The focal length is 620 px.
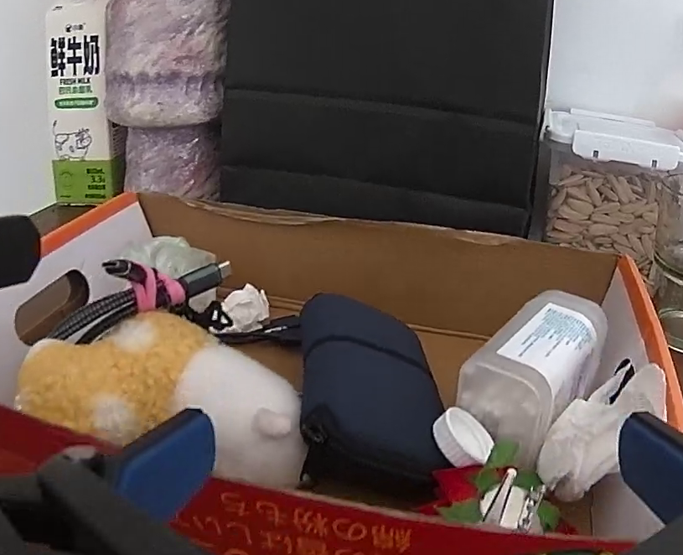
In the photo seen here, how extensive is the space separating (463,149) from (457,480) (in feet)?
0.89

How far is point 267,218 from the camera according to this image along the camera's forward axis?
395 mm

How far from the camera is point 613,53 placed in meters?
0.47

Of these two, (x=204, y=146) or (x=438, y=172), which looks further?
(x=204, y=146)

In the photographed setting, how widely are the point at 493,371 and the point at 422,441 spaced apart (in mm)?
40

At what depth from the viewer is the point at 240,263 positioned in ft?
1.36

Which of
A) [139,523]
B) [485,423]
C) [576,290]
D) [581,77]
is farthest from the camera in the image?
[581,77]

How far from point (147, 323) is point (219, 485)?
0.12 m

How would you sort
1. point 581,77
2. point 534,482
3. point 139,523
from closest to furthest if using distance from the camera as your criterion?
point 139,523 → point 534,482 → point 581,77

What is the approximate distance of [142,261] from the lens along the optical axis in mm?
358

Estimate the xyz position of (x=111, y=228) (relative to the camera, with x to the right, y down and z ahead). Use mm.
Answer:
(-151, -31, 389)

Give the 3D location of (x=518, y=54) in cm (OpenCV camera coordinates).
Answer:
(11.8, -15.3, 39.4)

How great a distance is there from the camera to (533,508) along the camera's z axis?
0.22 m

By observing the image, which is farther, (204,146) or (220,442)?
(204,146)

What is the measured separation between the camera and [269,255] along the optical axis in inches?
15.94

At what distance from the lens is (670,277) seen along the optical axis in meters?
0.36

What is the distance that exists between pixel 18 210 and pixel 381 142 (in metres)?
0.58

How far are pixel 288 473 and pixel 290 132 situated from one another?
0.31 meters

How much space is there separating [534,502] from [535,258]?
0.17m

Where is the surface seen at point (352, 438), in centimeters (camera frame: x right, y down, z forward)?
(0.3, 6.1, 23.2)

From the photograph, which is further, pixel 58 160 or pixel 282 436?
pixel 58 160

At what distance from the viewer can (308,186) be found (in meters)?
0.49

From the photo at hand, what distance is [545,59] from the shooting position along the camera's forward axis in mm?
389
